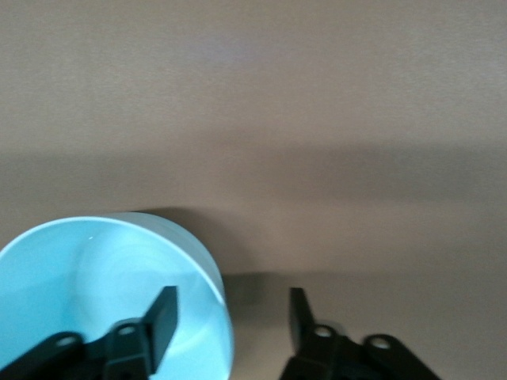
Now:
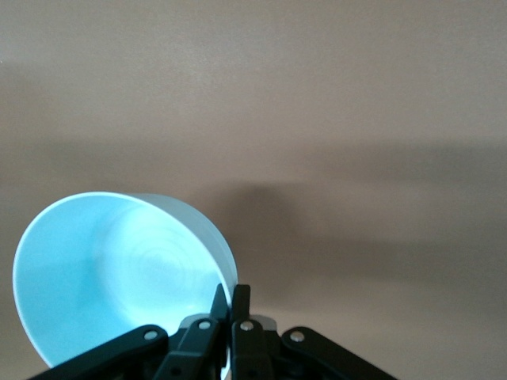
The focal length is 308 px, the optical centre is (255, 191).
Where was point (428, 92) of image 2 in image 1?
[96, 86]
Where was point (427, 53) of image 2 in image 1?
[83, 33]
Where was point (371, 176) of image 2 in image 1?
[52, 204]
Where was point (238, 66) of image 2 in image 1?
out of view
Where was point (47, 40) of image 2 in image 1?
out of view
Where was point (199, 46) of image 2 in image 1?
out of view
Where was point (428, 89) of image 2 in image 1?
[96, 83]
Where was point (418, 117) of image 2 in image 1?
[92, 121]
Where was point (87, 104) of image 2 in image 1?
out of view
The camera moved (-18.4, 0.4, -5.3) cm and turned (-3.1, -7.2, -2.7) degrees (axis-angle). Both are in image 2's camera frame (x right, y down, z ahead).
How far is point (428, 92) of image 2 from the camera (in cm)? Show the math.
Same point in image 1: (96, 86)
Lens distortion: small
Without the rotation = (96, 86) rotated by (3.1, 7.2, 2.7) degrees = (145, 67)
Shift in x = 145 − 428 = -283 px
Pixels from centre = 145 − 255 = -110 px
Depth = (focal length × move right − pixels from centre × move ahead) ÷ shift = (308 × (-18.4) − (-110) × (-5.3)) ÷ (-283) = (-5667.2 − 583) ÷ (-283) = -6250.2 ÷ (-283) = 22.1 cm
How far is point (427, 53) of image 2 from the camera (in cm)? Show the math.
Same point in image 1: (83, 33)
Lens distortion: small
Without the rotation = (83, 33) rotated by (3.1, 7.2, 2.7) degrees = (134, 14)
Shift in x = 134 − 427 = -293 px
Pixels from centre = 134 − 255 = -121 px
Depth = (focal length × move right − pixels from centre × move ahead) ÷ shift = (308 × (-18.4) − (-121) × (-5.3)) ÷ (-293) = (-5667.2 − 641.3) ÷ (-293) = -6308.5 ÷ (-293) = 21.5 cm
